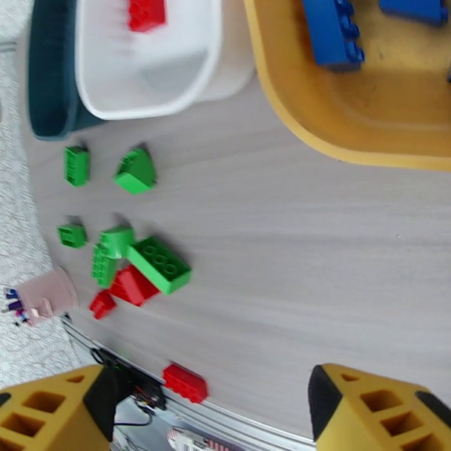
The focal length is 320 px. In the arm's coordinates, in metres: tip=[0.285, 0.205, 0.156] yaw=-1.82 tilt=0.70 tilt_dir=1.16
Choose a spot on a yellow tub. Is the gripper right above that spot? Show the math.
Yellow tub: at (368, 152)
Where the gripper would land: (358, 240)
Offset right in the image ≈ 0.012 m
Offset up in the image ≈ 0.065 m
Image right, in the arm's axes = (cos(yaw), sin(yaw)) = (cos(-1.82), sin(-1.82)) = (-0.247, -0.969)
Image up, in the arm's axes = (-sin(yaw), cos(yaw)) = (0.969, -0.247)
Move = offset right * image right + offset up * image up = 0.012 * (-0.247, -0.969) + 0.065 * (0.969, -0.247) = (0.060, -0.028) m
Target = tip + move = (0.285, 0.205) + (0.060, -0.028) = (0.345, 0.177) m
Distance to move = sqrt(0.060^2 + (-0.028)^2) = 0.066 m
Lined up (within 0.02 m)? 0.066 >= 0.02, so no
